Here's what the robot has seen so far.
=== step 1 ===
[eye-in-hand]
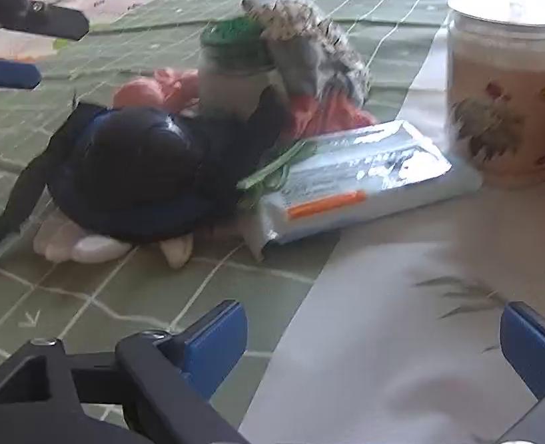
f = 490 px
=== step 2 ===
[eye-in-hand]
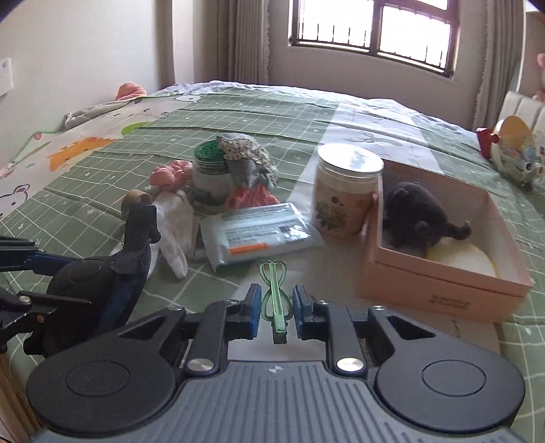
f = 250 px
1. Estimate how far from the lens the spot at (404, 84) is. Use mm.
1644 mm.
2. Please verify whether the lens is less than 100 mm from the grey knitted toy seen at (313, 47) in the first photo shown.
No.
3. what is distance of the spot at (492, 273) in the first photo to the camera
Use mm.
212 mm.
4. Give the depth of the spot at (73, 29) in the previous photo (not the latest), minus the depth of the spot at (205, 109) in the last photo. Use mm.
-526 mm.
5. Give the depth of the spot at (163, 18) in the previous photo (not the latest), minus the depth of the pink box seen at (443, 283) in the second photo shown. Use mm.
509 mm.
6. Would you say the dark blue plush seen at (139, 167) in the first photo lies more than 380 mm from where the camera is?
No.
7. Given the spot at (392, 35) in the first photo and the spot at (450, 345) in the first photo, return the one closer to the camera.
The spot at (450, 345) in the first photo.
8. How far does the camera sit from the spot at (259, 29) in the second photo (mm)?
1624 mm.
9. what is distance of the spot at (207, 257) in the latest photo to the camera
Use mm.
280 mm.
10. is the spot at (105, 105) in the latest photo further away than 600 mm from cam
Yes.
